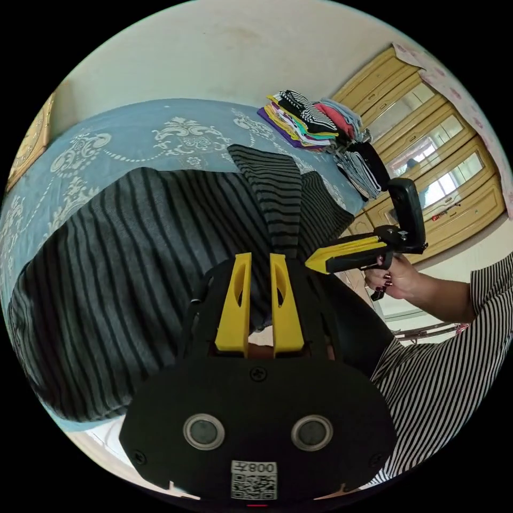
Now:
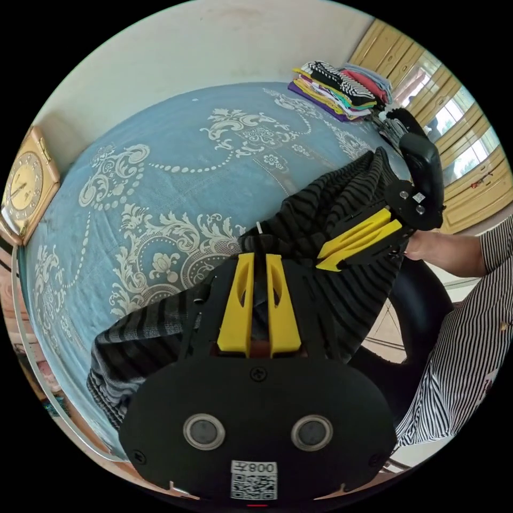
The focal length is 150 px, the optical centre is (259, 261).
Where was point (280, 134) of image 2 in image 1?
[217, 144]
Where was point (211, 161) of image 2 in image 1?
[144, 155]
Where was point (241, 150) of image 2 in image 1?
[172, 150]
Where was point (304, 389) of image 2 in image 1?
on the gripper
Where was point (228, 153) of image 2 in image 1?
[160, 151]
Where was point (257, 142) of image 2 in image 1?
[190, 147]
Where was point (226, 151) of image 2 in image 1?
[160, 149]
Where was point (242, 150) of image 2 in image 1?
[173, 150]
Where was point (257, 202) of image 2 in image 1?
hidden
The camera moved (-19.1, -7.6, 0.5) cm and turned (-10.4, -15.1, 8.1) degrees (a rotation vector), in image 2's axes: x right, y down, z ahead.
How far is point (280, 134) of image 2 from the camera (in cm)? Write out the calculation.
In image 1: (217, 144)
Lens distortion: too large to triangulate
Depth ≈ 41.4 cm
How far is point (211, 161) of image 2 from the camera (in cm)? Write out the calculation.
In image 1: (144, 155)
Lens distortion: too large to triangulate
Depth ≈ 33.6 cm
